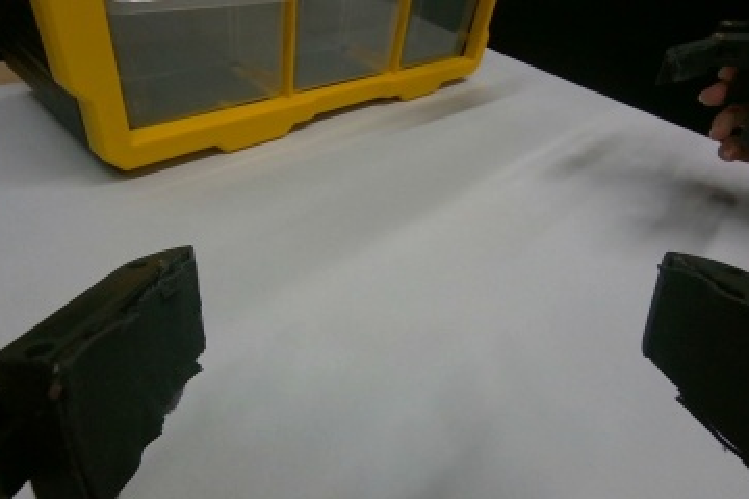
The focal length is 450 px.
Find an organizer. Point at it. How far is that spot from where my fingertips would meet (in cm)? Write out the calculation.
Where the fingertips would meet: at (419, 280), depth ≈ 11.4 cm
Organizer: at (171, 77), depth ≈ 26.6 cm
Ahead = object depth − fingertip depth = 26.6 − 11.4 = 15.2 cm
Right of the fingertips ≈ -13.4 cm
Down from the fingertips ≈ -11.0 cm
Distance = √(ahead² + right² + down²) = √(15.2² + (-13.4)² + (-11.0)²) = 23.1 cm
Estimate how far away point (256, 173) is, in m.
0.296
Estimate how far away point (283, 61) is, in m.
0.317
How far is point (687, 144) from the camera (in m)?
0.470
